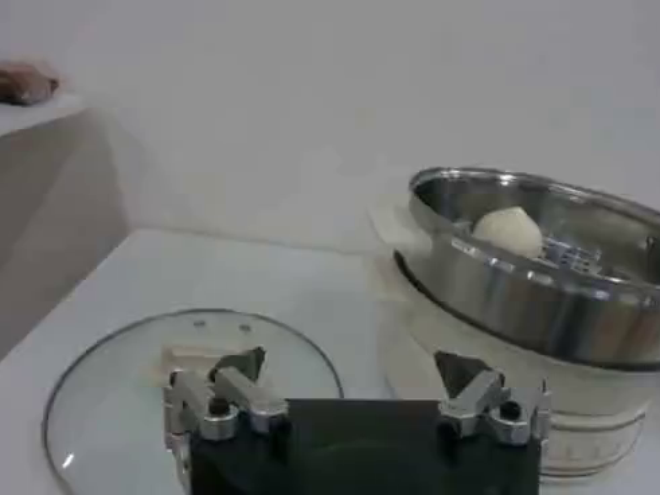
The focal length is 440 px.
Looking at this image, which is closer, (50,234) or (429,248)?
(429,248)

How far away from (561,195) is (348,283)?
1.047 feet

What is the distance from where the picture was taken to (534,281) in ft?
1.032

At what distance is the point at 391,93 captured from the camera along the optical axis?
0.655 meters

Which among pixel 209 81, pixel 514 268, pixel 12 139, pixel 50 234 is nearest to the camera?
pixel 514 268

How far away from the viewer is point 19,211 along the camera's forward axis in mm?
785

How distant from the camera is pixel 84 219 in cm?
78.5

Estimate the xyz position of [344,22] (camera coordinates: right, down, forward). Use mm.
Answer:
(21, -313, 615)

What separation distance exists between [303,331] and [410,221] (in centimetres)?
23.7

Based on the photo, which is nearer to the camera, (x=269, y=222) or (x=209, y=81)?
(x=209, y=81)

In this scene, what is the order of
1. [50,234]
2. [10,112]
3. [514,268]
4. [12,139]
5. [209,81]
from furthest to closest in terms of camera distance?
[50,234], [12,139], [209,81], [10,112], [514,268]

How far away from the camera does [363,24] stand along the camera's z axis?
615mm

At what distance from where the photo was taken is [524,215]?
494mm

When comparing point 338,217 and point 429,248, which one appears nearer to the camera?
point 429,248

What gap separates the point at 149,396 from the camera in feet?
1.460

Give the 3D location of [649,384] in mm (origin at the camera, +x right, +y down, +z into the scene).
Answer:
(258, 110, 355)

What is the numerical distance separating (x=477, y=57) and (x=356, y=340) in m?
0.430

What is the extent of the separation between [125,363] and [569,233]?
20.94 inches

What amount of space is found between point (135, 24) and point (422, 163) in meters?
0.470

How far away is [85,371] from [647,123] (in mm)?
812

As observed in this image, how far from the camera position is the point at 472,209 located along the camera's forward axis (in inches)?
21.21

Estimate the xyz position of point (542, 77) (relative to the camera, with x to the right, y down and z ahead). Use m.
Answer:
(0.305, -0.244, 0.632)

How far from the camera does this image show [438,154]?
2.271 ft
